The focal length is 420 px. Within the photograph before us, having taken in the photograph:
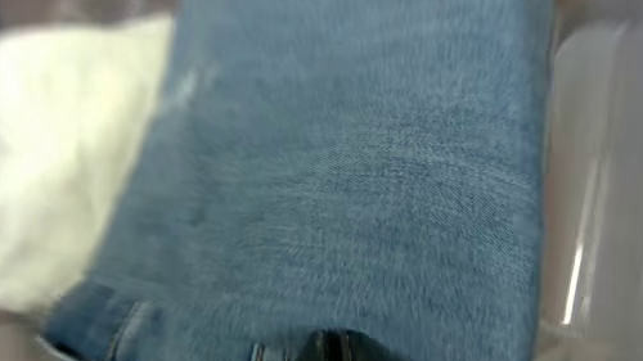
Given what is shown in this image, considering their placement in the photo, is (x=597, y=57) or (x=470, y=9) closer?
(x=470, y=9)

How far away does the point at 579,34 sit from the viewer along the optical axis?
0.659 ft

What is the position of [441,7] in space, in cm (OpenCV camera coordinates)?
(4.2, -6.0, 14.5)

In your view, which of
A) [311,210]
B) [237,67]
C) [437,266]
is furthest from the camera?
[237,67]

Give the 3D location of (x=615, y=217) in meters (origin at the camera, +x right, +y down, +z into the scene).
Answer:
(0.136, 0.017, 0.184)

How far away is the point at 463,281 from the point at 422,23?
0.294 feet

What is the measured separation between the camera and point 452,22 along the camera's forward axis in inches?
5.56

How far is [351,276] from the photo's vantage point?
117 mm

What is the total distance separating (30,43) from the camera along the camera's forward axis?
0.255 m

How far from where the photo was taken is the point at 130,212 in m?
0.173

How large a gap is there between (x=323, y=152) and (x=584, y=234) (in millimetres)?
133

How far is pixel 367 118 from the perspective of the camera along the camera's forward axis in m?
0.141

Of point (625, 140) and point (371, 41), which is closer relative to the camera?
point (371, 41)

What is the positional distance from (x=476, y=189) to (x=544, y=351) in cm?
11.3

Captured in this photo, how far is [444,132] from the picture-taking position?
128mm

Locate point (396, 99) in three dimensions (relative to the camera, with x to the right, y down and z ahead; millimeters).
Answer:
(25, -27, 139)

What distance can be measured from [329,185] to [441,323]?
54mm

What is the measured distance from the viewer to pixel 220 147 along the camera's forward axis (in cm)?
16.2

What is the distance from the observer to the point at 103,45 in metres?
0.245

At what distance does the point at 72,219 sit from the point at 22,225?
34mm

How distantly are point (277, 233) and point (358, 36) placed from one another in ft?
0.255

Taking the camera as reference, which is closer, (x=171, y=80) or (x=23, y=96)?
(x=171, y=80)

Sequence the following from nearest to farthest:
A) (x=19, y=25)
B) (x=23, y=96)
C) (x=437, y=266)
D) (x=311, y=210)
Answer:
(x=437, y=266), (x=311, y=210), (x=23, y=96), (x=19, y=25)
